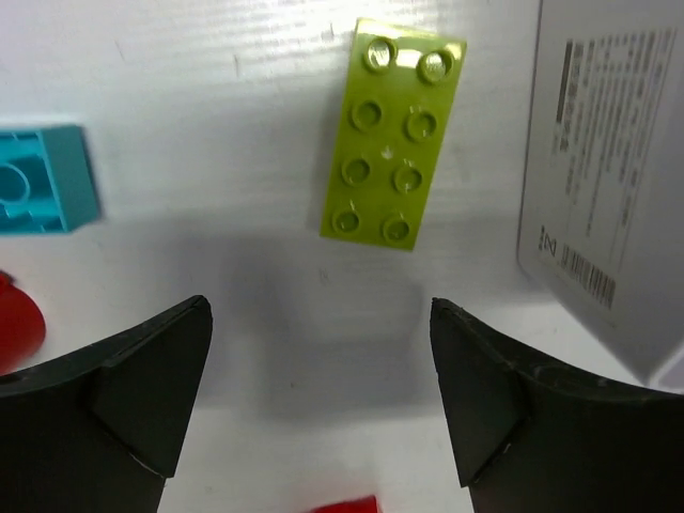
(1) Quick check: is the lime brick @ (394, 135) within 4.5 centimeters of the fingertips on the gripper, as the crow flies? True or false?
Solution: false
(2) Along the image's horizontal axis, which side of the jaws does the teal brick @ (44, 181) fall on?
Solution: left
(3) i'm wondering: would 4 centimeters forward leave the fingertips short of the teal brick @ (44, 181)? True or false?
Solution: false
